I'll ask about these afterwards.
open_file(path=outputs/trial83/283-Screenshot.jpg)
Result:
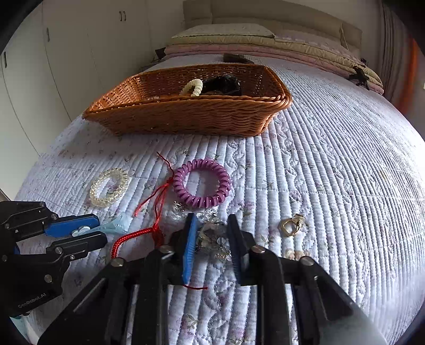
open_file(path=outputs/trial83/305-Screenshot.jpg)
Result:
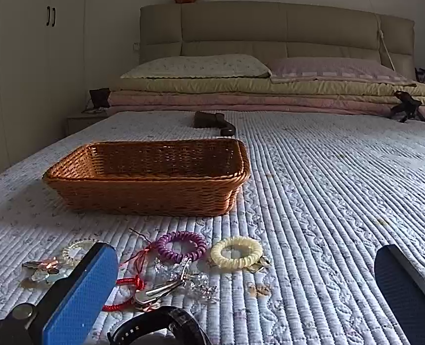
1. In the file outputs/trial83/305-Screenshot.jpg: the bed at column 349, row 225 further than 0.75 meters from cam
no
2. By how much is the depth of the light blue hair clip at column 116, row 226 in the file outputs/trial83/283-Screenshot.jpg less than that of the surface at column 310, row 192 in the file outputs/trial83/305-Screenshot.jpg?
0.333 meters
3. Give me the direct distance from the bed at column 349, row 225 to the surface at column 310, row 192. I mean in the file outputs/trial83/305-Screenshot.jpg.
0.113 meters
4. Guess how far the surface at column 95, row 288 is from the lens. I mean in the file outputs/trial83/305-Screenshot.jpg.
0.089 meters
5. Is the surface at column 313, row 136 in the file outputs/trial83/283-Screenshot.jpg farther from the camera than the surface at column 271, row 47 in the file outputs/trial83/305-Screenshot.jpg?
no
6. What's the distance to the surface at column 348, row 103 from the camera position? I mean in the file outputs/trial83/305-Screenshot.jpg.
1.260 meters
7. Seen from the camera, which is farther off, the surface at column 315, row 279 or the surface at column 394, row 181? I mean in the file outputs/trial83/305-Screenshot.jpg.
the surface at column 394, row 181
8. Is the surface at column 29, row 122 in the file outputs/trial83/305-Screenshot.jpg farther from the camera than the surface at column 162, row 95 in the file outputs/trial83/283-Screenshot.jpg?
yes
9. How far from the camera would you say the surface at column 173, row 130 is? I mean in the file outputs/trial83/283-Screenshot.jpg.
0.203 meters
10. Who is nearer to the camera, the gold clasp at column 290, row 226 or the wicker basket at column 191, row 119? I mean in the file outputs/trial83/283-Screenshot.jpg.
the gold clasp
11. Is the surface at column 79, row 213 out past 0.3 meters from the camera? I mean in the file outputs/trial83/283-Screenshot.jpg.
no
